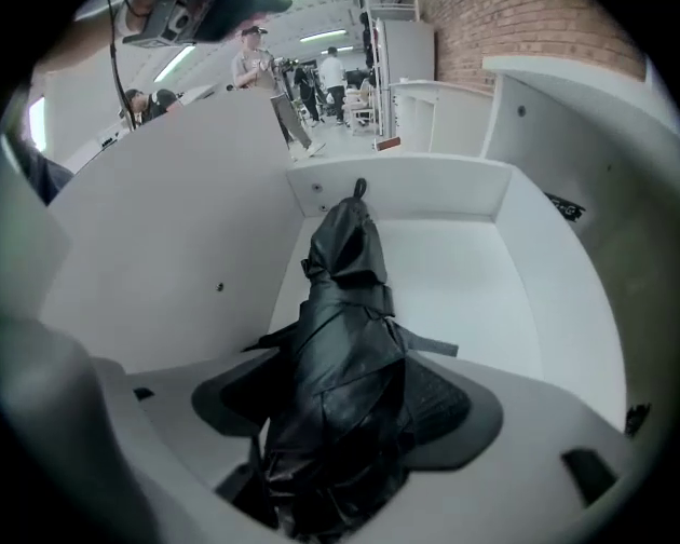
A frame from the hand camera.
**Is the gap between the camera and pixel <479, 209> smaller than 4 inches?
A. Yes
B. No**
B

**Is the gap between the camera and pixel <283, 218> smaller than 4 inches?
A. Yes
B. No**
B

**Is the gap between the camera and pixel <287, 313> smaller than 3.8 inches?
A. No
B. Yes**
A

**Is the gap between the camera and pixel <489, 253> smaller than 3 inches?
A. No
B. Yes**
A

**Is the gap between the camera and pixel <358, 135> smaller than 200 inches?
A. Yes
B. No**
A

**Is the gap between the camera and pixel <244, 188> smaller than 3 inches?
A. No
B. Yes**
A

